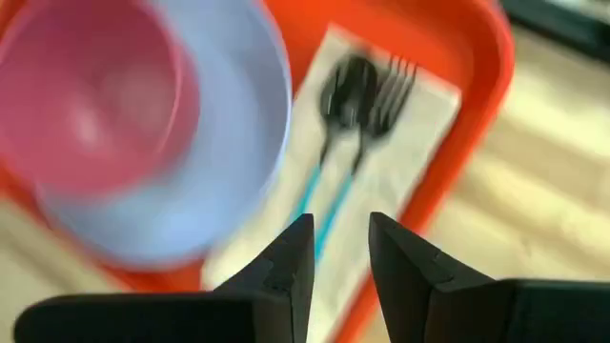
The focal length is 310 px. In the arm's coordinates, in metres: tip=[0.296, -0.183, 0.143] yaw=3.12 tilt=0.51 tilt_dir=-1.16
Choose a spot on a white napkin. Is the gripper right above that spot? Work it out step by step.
White napkin: at (393, 170)
Where the gripper would land: (362, 213)
Offset right in the image ≈ 0.025 m
Offset up in the image ≈ 0.035 m
Image right, in the arm's axes = (cos(yaw), sin(yaw)) = (cos(3.12), sin(3.12)) = (-1.000, 0.022)
Image up, in the arm's axes = (-sin(yaw), cos(yaw)) = (-0.022, -1.000)
Move = offset right × image right + offset up × image up = 0.025 × (-1.000, 0.022) + 0.035 × (-0.022, -1.000) = (-0.026, -0.034) m
Target = tip + move = (0.296, -0.183) + (-0.026, -0.034) = (0.270, -0.217) m
Distance to move = √((-0.026)² + (-0.034)²) = 0.043 m
Lined up (within 0.02 m)? 0.043 ≥ 0.02, so no
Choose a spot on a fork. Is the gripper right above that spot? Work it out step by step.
Fork: at (395, 89)
Where the gripper would land: (362, 213)
Offset right in the image ≈ 0.028 m
Offset up in the image ≈ 0.098 m
Image right, in the arm's axes = (cos(yaw), sin(yaw)) = (cos(3.12), sin(3.12)) = (-1.000, 0.022)
Image up, in the arm's axes = (-sin(yaw), cos(yaw)) = (-0.022, -1.000)
Move = offset right × image right + offset up × image up = 0.028 × (-1.000, 0.022) + 0.098 × (-0.022, -1.000) = (-0.030, -0.097) m
Target = tip + move = (0.296, -0.183) + (-0.030, -0.097) = (0.266, -0.280) m
Distance to move = √((-0.030)² + (-0.097)²) = 0.102 m
Lined up (within 0.02 m)? 0.102 ≥ 0.02, so no
